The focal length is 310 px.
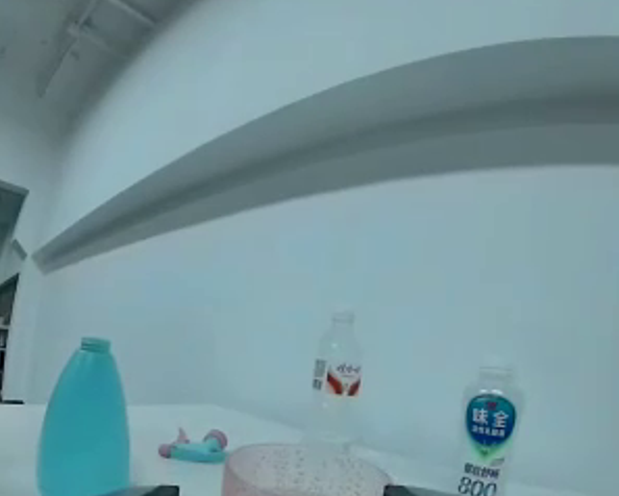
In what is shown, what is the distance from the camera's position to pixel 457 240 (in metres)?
0.59

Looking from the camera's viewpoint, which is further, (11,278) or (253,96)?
(11,278)

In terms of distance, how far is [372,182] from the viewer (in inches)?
29.19

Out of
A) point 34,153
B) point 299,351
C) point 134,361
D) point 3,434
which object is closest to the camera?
point 3,434

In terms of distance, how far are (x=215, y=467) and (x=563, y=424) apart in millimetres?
528

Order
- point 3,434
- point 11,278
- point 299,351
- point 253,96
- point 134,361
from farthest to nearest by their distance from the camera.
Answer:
point 11,278 → point 134,361 → point 253,96 → point 299,351 → point 3,434

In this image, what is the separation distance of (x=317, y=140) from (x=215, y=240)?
430 millimetres

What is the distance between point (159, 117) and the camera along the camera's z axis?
47.67 inches

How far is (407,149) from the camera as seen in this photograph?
72.1 cm

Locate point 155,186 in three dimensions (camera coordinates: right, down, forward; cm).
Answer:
(-58.3, -25.8, 115.5)

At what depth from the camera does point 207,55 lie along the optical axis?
117.0 centimetres

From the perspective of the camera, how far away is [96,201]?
4.482ft

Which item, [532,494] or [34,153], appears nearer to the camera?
[532,494]

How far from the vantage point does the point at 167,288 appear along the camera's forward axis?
3.461 feet

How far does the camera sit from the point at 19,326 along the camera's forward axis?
2.05 metres

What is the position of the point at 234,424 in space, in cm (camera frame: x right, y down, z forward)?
(-14.5, 33.9, 53.4)

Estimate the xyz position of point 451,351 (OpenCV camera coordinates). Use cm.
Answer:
(25.6, 17.2, 51.8)

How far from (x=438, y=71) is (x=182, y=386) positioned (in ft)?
3.41

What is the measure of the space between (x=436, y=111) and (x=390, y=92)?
0.364 feet

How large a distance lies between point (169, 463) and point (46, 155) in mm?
3420

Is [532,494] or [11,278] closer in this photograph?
[532,494]

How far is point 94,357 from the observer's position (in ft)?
0.68

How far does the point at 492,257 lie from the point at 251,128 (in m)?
0.65
